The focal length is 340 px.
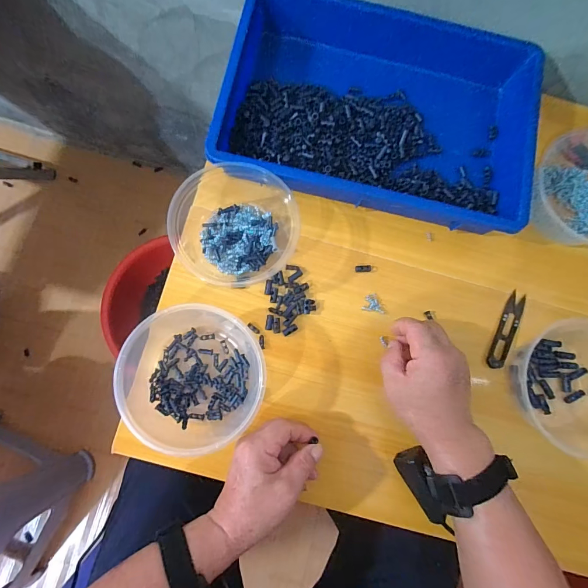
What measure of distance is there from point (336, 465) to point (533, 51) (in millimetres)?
544

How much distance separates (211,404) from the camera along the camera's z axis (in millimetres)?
377

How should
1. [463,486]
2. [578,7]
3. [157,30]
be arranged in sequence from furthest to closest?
[157,30] > [578,7] > [463,486]

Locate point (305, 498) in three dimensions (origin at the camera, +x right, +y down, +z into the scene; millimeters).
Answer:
(12, 227, 373)

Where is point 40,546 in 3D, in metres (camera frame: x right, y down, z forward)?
(-0.559, 0.558, 0.720)

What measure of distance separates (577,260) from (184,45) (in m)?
0.67

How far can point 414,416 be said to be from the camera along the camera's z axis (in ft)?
1.10

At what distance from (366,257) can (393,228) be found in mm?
55

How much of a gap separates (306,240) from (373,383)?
18.8cm

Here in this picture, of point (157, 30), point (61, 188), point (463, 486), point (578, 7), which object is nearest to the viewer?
point (463, 486)

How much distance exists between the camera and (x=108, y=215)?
3.114ft

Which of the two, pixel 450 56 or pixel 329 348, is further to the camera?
pixel 450 56

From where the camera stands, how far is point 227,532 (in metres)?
0.29

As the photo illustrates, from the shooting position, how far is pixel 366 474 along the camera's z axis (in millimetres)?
385

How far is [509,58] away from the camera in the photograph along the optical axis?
449mm

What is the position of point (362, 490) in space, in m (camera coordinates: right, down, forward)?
(0.076, 0.221, 0.381)

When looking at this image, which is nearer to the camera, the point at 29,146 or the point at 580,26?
the point at 580,26

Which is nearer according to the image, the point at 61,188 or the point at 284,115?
the point at 284,115

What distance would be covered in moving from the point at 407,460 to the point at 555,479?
0.736 feet

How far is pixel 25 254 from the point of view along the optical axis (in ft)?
2.96

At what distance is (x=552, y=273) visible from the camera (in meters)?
0.45

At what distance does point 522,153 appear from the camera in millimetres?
419

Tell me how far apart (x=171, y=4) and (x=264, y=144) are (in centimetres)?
29.5
